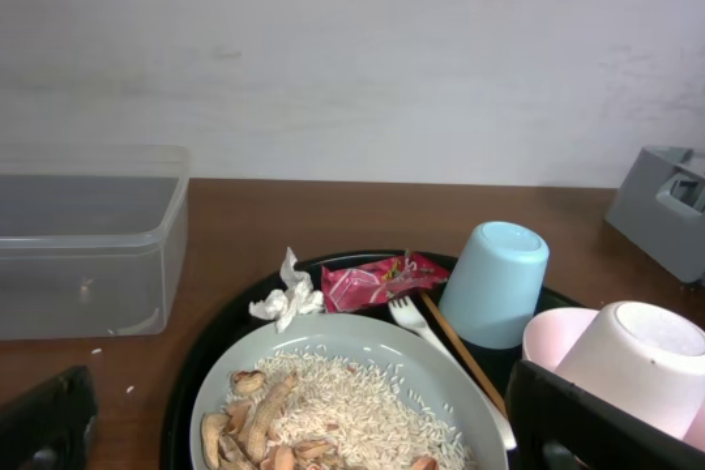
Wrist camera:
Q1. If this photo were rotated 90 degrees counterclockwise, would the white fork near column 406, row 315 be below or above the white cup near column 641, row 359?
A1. Below

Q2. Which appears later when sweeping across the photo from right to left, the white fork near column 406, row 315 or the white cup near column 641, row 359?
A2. The white fork

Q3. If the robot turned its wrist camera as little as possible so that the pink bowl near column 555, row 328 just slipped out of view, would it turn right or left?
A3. Left

